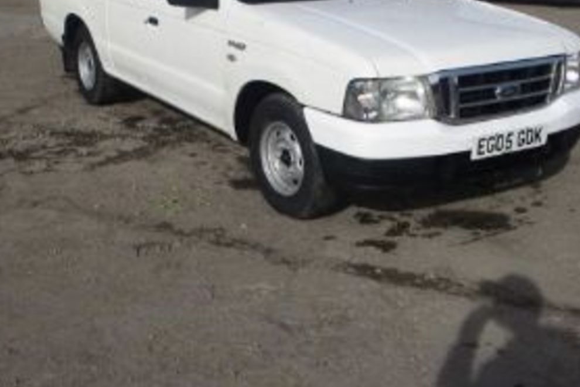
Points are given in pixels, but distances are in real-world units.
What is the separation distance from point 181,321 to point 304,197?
1.35 metres

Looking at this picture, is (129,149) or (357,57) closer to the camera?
(357,57)

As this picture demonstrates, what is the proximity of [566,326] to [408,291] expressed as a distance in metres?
0.78

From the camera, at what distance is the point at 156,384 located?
12.3 feet

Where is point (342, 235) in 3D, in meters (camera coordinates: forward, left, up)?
(5.30, -0.30, -0.24)

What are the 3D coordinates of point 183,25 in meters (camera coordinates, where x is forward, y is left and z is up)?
(6.16, 0.71, 1.13)

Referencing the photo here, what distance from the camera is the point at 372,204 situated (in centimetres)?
571

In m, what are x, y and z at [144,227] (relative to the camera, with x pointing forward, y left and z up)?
(5.47, 0.87, -0.20)

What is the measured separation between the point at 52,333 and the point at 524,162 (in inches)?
109

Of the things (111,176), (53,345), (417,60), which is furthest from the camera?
(111,176)

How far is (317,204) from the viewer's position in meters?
5.33

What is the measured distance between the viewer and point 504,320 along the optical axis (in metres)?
4.29

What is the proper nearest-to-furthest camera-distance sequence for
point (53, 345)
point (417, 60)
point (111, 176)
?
point (53, 345) < point (417, 60) < point (111, 176)

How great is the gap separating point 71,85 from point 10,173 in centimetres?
297

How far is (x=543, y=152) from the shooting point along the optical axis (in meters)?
5.29

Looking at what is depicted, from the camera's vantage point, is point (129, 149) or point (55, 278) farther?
point (129, 149)

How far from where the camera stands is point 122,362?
12.8 ft

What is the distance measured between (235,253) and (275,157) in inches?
30.8

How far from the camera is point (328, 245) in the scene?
203 inches

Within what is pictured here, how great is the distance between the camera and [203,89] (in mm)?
6082

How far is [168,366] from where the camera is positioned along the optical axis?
388 cm

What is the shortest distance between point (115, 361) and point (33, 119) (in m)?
4.53

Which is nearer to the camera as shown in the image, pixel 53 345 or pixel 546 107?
pixel 53 345
